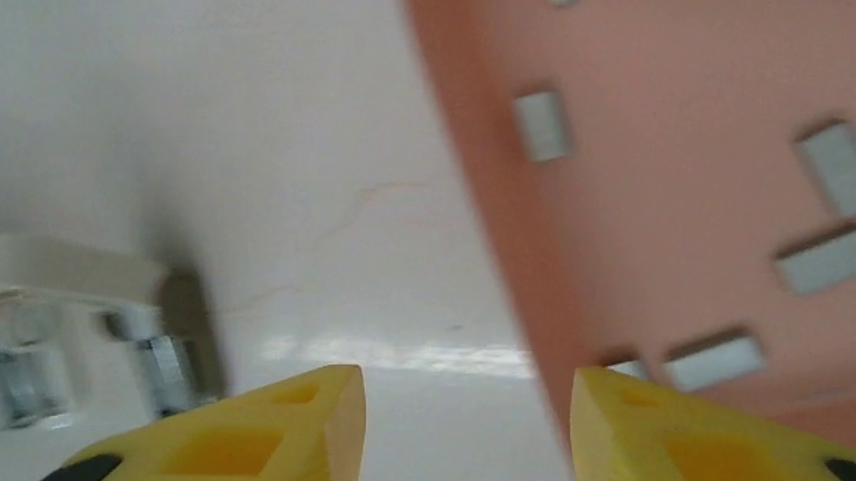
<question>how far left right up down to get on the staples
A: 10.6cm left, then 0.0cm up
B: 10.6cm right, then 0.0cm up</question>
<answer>B</answer>
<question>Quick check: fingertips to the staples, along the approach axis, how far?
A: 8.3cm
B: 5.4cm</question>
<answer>A</answer>
